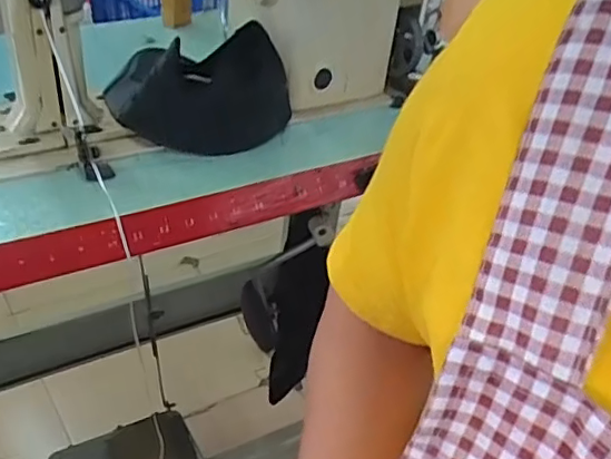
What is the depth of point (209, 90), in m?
0.63
